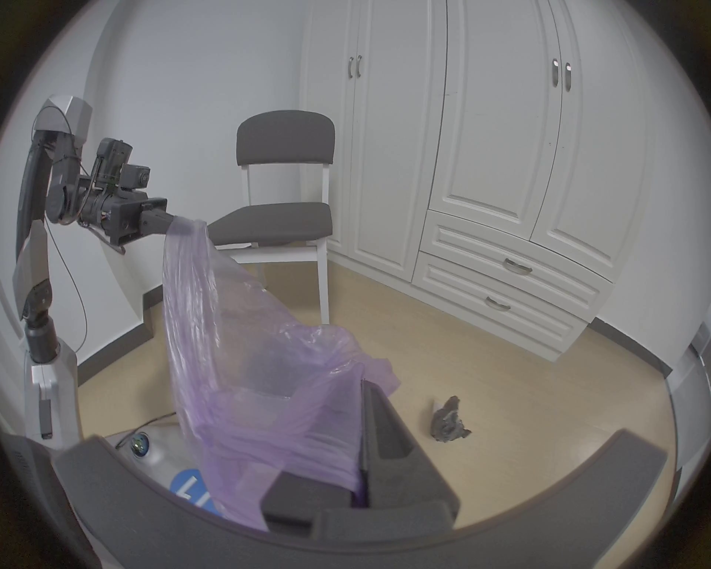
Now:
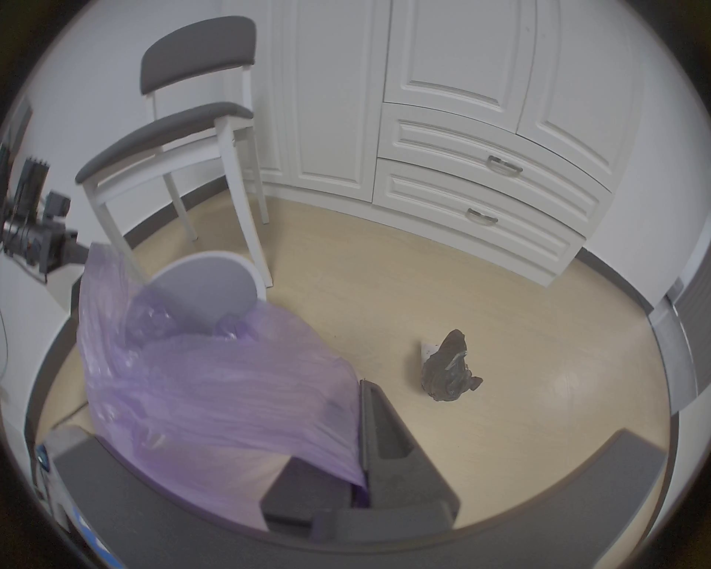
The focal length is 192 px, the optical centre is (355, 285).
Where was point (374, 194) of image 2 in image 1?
[414, 277]
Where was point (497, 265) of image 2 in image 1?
[510, 342]
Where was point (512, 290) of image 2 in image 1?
[519, 365]
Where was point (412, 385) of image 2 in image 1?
[423, 432]
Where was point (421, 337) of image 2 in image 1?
[434, 396]
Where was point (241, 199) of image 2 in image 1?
[325, 288]
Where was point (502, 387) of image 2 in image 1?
[492, 442]
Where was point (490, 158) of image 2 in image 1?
[506, 260]
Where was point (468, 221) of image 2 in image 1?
[486, 306]
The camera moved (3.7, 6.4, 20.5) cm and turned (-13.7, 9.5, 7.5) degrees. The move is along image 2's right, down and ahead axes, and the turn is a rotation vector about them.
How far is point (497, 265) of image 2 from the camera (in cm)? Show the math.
Match in image 1: (510, 342)
Lens distortion: too large to triangulate
Depth ≈ 64.6 cm
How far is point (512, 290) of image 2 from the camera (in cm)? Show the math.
Match in image 1: (519, 365)
Lens distortion: too large to triangulate
Depth ≈ 56.7 cm
